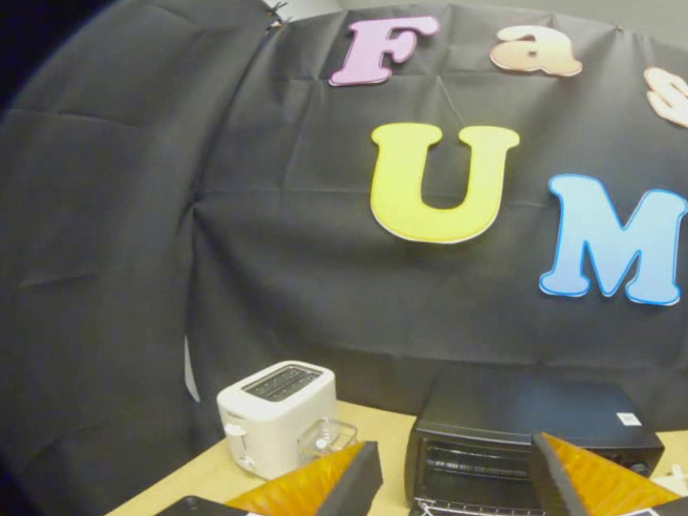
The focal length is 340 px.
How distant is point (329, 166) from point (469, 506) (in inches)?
33.23

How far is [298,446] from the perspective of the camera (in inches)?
18.09

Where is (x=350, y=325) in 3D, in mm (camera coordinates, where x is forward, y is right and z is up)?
(770, 12, -177)

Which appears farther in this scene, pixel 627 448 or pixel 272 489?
pixel 627 448

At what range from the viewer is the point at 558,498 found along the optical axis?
0.064 metres

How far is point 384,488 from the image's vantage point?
429 millimetres

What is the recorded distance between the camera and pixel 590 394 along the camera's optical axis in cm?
39.4

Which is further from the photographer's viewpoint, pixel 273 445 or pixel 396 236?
pixel 396 236

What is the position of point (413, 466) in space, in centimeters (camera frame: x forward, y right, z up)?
(36.3, 7.2, -31.4)

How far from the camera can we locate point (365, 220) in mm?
776

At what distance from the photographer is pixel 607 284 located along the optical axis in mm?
552

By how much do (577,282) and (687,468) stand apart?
1.790 ft

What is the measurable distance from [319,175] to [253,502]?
0.812m

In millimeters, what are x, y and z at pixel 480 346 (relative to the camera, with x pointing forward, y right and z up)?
(664, 293, -221)

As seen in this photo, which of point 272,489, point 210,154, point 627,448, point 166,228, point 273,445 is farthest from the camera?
point 210,154

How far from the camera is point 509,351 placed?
0.639m

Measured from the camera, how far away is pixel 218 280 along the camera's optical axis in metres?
0.883

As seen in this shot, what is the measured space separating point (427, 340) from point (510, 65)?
0.828m

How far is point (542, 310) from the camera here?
614 mm

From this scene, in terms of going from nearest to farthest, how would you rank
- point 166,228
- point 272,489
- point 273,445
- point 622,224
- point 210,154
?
point 272,489 → point 273,445 → point 622,224 → point 166,228 → point 210,154

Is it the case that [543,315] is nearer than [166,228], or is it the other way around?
[543,315]

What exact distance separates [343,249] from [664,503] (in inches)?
30.12

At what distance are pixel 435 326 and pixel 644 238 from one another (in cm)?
53.6
